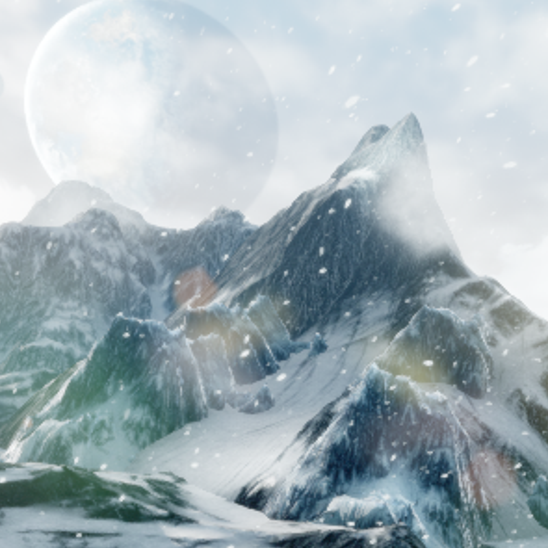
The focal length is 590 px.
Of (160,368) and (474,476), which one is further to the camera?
(160,368)

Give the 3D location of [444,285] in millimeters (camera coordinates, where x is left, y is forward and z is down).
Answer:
(-12286, 41875, 992)

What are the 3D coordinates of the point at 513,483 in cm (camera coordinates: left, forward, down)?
(-1001, 2293, 874)

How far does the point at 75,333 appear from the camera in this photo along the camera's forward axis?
214ft

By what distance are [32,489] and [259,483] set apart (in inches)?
333

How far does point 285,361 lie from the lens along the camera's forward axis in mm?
38681

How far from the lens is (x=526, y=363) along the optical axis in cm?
3165

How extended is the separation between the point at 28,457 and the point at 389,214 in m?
36.3

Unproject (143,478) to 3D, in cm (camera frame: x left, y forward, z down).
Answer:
(451, 2037, 725)

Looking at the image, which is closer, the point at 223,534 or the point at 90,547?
the point at 90,547

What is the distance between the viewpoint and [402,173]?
183 feet

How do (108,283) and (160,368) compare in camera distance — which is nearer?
(160,368)

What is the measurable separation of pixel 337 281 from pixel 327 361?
10.0m

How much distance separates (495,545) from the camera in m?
18.1

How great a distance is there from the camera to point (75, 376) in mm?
29548

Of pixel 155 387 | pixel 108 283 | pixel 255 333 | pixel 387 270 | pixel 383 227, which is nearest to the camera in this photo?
pixel 155 387

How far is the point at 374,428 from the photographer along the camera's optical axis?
2194cm

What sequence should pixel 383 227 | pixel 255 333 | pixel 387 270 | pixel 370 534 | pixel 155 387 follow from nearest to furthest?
pixel 370 534
pixel 155 387
pixel 255 333
pixel 387 270
pixel 383 227

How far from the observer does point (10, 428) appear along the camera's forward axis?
31.8 meters

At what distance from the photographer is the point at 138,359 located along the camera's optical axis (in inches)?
1205

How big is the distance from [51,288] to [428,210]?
45.2 m

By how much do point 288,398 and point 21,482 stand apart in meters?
18.5

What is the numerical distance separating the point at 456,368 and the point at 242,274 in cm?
2263
